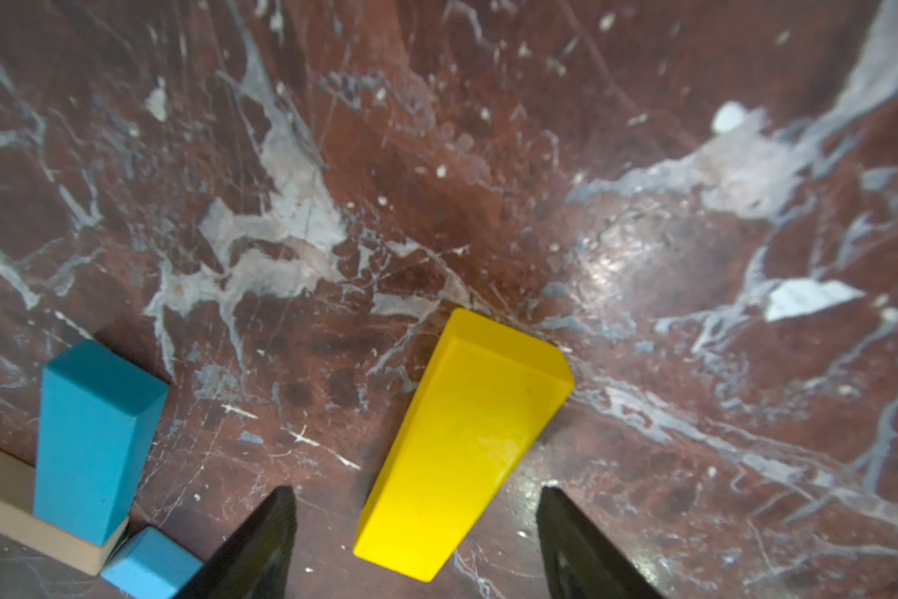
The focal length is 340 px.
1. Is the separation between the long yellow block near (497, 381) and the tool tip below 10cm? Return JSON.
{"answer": true}
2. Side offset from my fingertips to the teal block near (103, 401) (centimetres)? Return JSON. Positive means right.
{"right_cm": -9.5}
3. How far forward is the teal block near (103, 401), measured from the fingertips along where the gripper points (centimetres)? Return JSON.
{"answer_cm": 1.6}
